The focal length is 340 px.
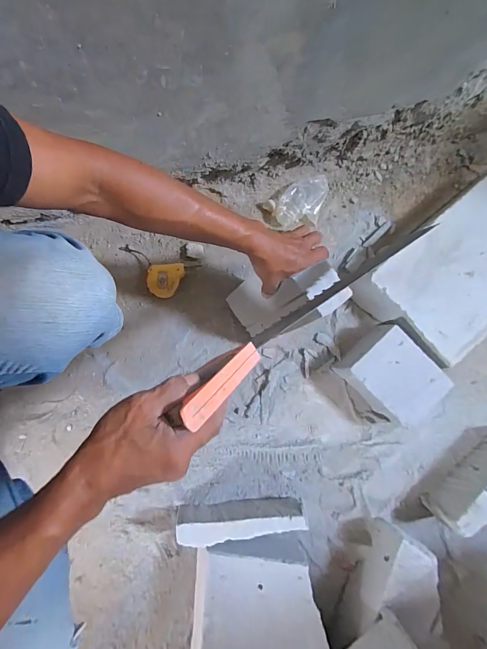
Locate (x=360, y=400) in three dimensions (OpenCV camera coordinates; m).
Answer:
(0.204, 0.121, 0.710)

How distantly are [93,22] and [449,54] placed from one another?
0.47 metres

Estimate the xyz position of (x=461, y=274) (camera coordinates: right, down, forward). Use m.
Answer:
(0.386, -0.109, 0.675)

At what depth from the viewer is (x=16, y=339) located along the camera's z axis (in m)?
0.25

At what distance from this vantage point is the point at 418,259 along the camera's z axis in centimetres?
67.3

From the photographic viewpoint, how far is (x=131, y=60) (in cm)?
30.8

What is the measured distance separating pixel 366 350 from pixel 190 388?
0.42m

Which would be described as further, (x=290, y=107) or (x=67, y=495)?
(x=290, y=107)

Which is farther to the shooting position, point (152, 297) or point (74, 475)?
point (152, 297)

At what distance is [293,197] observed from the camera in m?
0.70

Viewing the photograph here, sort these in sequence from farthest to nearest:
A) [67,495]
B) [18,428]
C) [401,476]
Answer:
[401,476]
[18,428]
[67,495]

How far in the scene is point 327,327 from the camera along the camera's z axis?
713mm

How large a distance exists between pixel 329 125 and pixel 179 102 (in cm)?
28.0

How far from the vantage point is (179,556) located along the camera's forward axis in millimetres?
651

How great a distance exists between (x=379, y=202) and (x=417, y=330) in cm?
28.8

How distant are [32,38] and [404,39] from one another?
440mm

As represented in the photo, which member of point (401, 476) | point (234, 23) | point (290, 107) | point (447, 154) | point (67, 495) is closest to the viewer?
point (67, 495)

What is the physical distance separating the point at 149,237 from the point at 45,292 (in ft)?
1.53

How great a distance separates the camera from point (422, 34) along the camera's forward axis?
38.8 cm

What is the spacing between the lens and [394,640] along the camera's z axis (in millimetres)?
564

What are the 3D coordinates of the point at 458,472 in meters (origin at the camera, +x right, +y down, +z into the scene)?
(0.347, 0.225, 0.703)

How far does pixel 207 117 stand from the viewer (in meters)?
0.41

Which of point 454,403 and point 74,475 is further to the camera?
point 454,403
